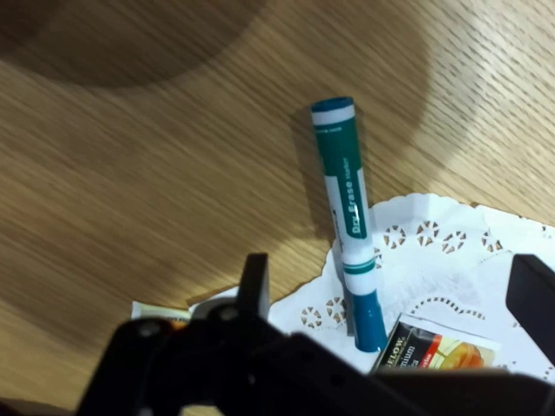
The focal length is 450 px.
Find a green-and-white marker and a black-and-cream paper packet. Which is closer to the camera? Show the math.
Green-and-white marker: pixel (352, 224), depth ~ 21.2 cm
Black-and-cream paper packet: pixel (441, 345), depth ~ 25.8 cm
Comparison: 21.2 < 25.8
Answer: green-and-white marker
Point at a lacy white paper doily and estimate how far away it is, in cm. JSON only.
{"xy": [439, 264], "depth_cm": 23.9}
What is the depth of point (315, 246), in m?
0.23
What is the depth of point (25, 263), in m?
0.23
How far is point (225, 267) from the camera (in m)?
0.23
